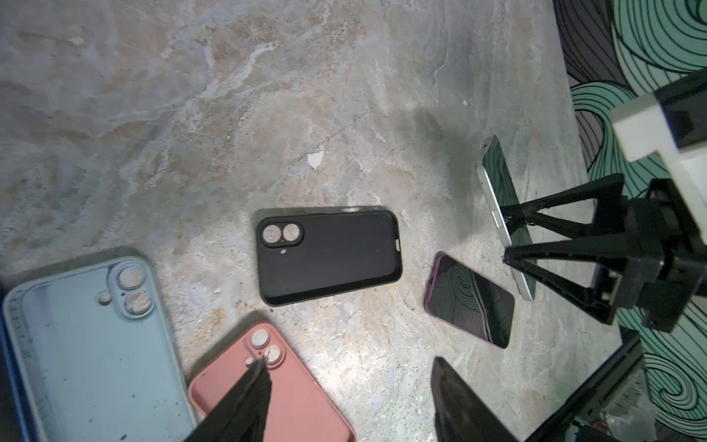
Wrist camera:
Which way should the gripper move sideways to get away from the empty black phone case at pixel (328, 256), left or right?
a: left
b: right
b
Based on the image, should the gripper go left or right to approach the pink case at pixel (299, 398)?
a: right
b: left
b
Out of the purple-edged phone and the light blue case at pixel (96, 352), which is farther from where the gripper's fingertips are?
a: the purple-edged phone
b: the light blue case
a
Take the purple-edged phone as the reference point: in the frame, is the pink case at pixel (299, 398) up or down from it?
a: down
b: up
a
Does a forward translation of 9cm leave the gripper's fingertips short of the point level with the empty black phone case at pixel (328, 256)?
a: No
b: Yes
b
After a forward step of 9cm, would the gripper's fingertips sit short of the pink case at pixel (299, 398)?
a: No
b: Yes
a
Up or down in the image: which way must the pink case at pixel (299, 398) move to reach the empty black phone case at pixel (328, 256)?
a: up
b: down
a
